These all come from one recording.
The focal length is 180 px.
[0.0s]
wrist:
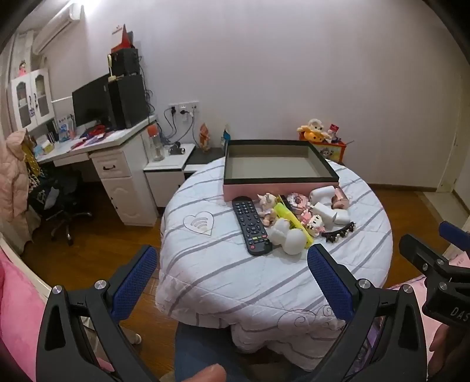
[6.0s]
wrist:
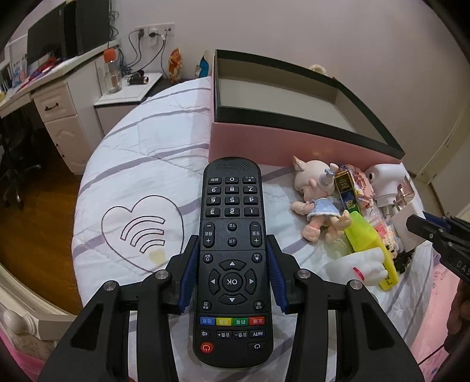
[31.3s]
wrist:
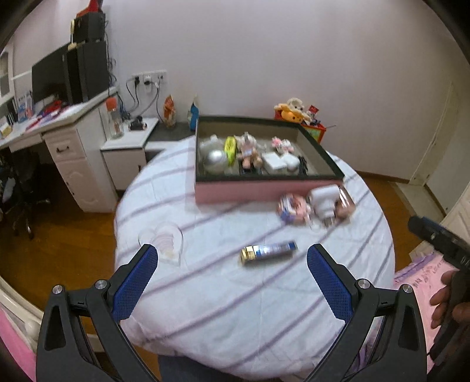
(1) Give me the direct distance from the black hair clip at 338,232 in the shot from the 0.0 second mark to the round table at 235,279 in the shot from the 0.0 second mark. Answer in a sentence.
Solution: I get 22.3 cm.
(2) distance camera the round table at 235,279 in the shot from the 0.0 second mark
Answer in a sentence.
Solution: It's roughly 26.6 cm from the lens.
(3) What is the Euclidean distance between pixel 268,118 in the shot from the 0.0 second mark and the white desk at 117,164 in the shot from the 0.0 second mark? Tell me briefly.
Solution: Close to 112.3 cm.
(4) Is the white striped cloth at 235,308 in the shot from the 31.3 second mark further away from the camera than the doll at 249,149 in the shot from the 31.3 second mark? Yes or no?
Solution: No.
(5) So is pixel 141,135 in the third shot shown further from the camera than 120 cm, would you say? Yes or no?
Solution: No.
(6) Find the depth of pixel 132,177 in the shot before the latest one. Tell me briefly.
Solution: Close to 14.2 cm.
